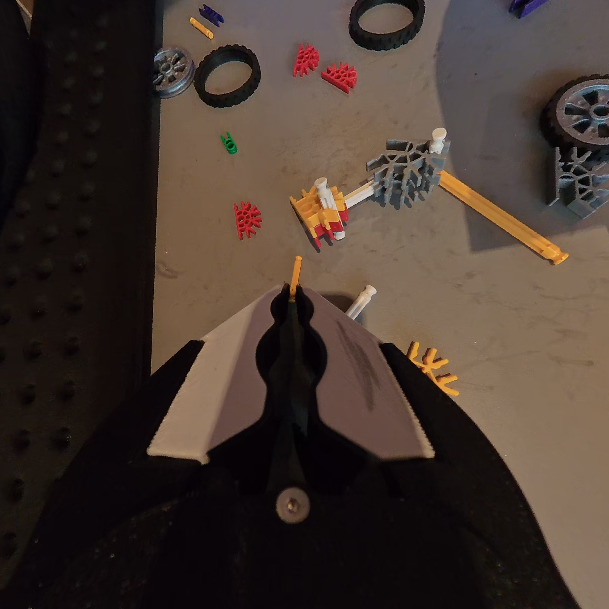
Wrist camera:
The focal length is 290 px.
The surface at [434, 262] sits 0.151 m from the camera.
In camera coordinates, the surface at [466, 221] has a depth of 0.154 m.
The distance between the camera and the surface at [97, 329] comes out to 0.144 m.
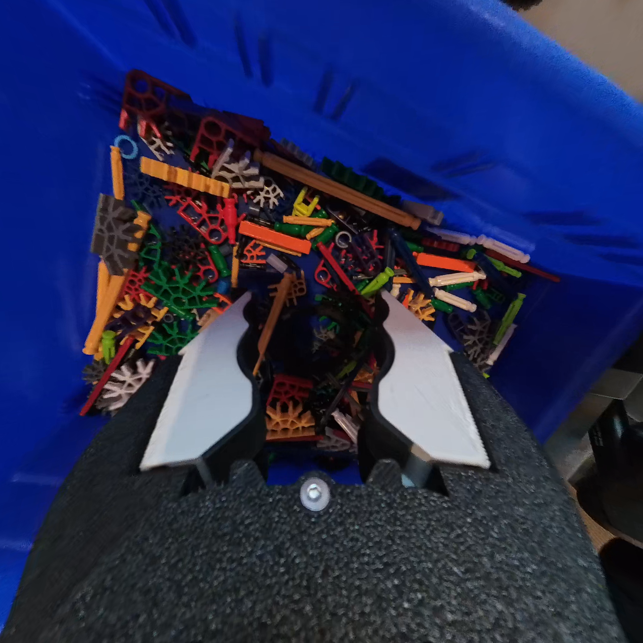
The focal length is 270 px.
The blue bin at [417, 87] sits 0.064 m from the camera.
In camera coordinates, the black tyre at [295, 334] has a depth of 0.165 m.
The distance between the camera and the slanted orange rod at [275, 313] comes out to 0.151 m.
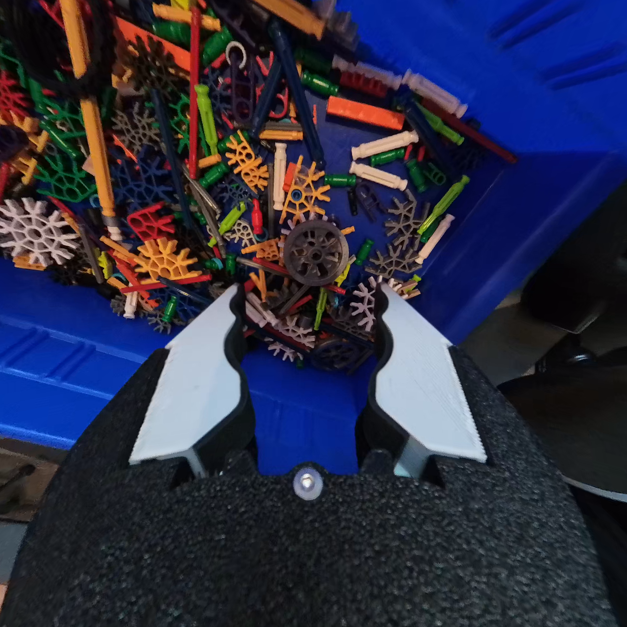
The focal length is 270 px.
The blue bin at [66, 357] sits 0.142 m from the camera.
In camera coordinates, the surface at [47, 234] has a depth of 0.155 m.
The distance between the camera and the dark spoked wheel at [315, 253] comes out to 0.161 m.
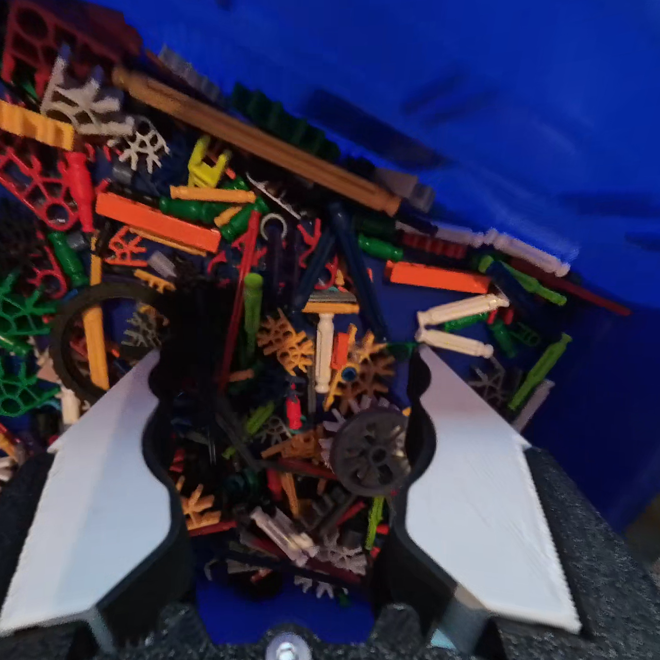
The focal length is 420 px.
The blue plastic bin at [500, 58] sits 0.073 m from the camera.
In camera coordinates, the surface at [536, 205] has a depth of 0.124 m.
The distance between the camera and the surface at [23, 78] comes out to 0.119 m.
